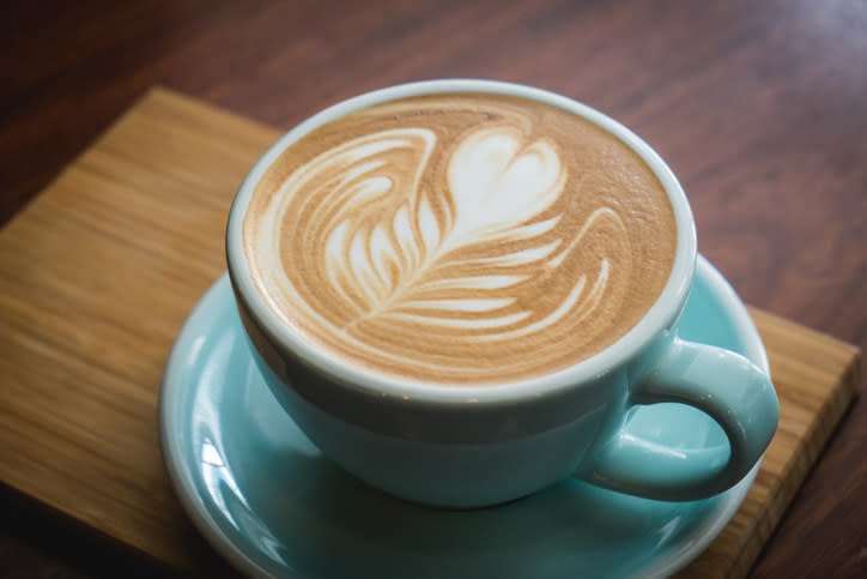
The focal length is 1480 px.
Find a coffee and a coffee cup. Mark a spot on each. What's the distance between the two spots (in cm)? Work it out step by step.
Coffee: pixel (459, 237), depth ≈ 32.2 cm
Coffee cup: pixel (485, 296), depth ≈ 30.7 cm
Offset across the image ≈ 1.4 cm
Depth offset = 32.2 − 30.7 = 1.5 cm
Straight-line distance = √(offset across the image² + depth offset²) = √(1.4² + 1.5²) = 2.1 cm
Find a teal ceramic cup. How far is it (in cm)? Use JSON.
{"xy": [519, 411], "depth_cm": 28.8}
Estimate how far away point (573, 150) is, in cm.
34.0
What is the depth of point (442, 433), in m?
0.291
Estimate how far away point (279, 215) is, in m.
0.325
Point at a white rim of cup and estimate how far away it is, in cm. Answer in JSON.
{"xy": [471, 392], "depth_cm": 28.5}
